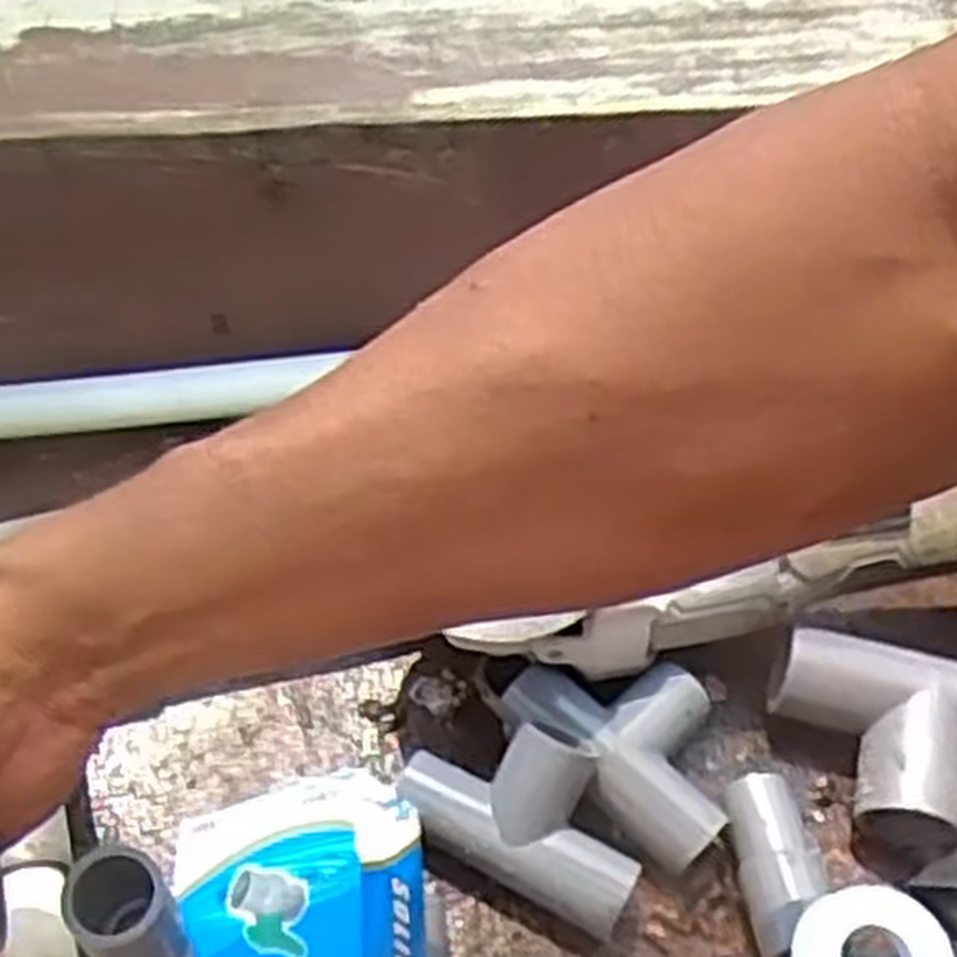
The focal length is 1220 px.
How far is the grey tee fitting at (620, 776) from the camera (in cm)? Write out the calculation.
Opposite edges: (528, 666), (703, 853)
Physical size: about 11.0 cm
Size in the image = sqrt((703 - 528)^2 + (853 - 666)^2) = 256 px
Depth = focal length * physical size / size in the image = 1220 * 11.0 / 256 = 52.4 cm
